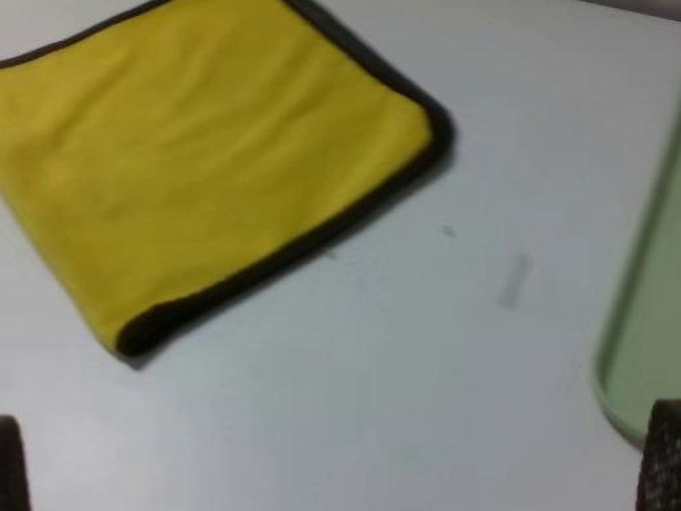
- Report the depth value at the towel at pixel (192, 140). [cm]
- Looking through the camera, the towel at pixel (192, 140) is about 52 centimeters away.
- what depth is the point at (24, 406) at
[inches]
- The point at (24, 406) sits 17 inches from the camera.
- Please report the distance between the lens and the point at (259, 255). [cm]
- Seen from the camera, the point at (259, 255) lies at a depth of 46 centimeters.
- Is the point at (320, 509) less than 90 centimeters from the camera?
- yep
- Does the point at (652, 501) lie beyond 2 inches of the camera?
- yep
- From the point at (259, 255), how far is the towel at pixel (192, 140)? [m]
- The segment joining the point at (259, 255) and the towel at pixel (192, 140) has a length of 0.11 meters.
